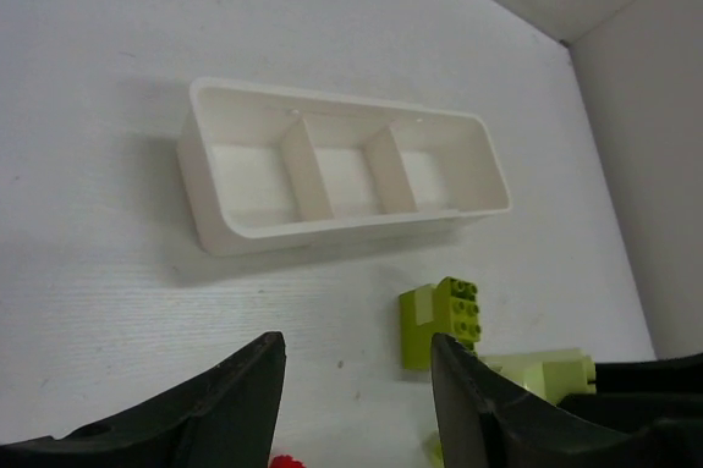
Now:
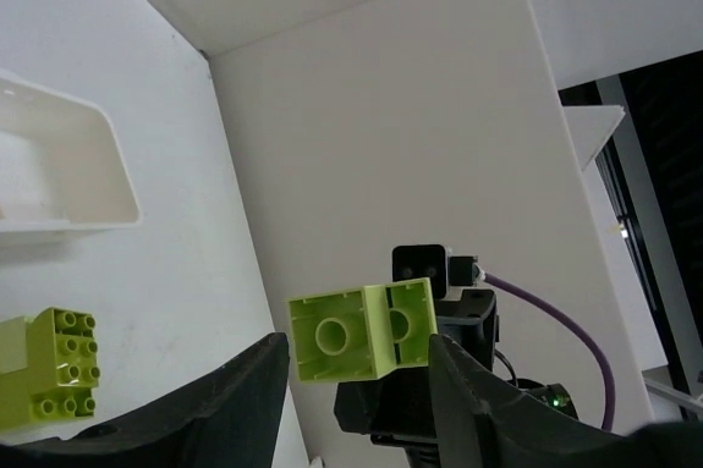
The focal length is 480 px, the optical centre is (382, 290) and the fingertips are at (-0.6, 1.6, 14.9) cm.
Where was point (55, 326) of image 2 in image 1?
[451, 291]
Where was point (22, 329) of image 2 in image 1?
[429, 293]
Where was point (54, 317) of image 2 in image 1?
[450, 283]
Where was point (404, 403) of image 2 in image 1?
out of view
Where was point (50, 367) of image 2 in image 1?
[447, 321]
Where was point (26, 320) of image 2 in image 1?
[432, 286]
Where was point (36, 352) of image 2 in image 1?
[438, 310]
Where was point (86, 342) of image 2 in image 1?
[471, 305]
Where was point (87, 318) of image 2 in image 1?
[471, 286]
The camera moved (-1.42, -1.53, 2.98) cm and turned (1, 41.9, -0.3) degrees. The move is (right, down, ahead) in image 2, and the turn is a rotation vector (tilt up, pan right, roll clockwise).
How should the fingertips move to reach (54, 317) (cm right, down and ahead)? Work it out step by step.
Same point in image 1: (450, 283)
Lens distortion: small
Without the rotation = (450, 283) rotated by (-1, -41.9, 0.3) degrees = (60, 291)
Shift in y = 291 - 317 = -26 px
Pixels from centre = 291 - 290 = 1 px
Depth = (focal length × move down - pixels from centre × move ahead) / shift = (480 × (-1.53) - 1 × 2.98) / (-26) = (-734.4 - 2.98) / (-26) = -737.38 / (-26) = 28.4 cm
Right of the camera ≈ -19.7 cm
Down from the camera ≈ 1.6 cm
From the fingertips = (right, down, depth) - fingertips = (-19.7, 1.6, 28.4) - (-0.6, 1.6, 14.9) = (-19.1, 0.0, 13.5) cm
Between the fingers? no
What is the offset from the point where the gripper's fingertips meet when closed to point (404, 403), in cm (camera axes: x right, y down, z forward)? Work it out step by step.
Same point in image 1: out of view, so can't triangulate
Depth ≈ 27.0 cm
Right of the camera = (x - centre x) × depth / focal length = (404 - 382) × 27.0 / 480 = 1.2 cm
Down from the camera = (y - centre y) × depth / focal length = (403 - 290) × 27.0 / 480 = 6.4 cm
From the fingertips = (right, down, depth) - fingertips = (1.2, 6.4, 27.0) - (-0.6, 1.6, 14.9) = (1.8, 4.8, 12.1) cm
Between the fingers? no
